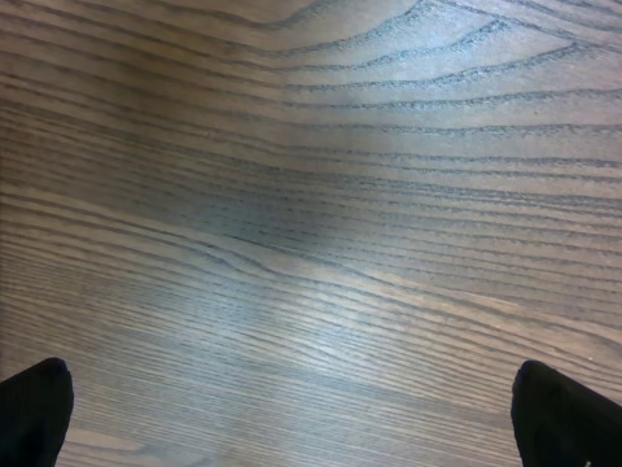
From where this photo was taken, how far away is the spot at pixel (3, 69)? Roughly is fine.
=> About 0.18 meters.
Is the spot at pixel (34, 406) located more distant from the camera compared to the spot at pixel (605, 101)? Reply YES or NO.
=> NO.
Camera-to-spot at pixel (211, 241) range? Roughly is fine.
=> About 0.21 meters.
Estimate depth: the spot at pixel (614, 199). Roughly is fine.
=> About 0.20 meters.
